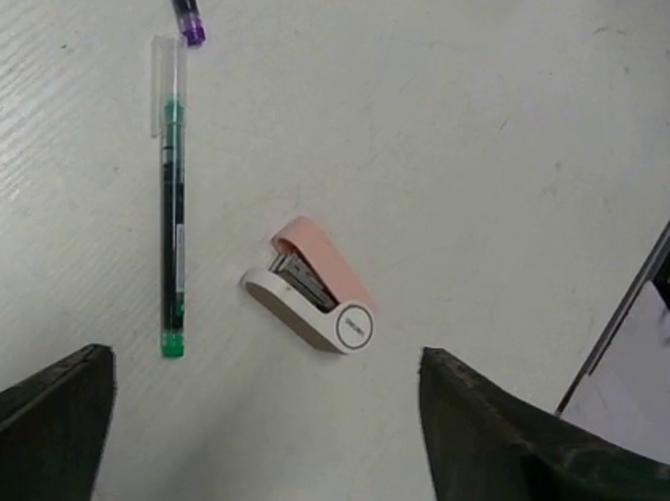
1. How much reach is still needed along the approach axis to get level with the purple-tipped dark pen at [193, 34], in inches? Just the number.
7.2
2. For alignment with the purple-tipped dark pen at [193, 34], would you move the gripper left or right?
left
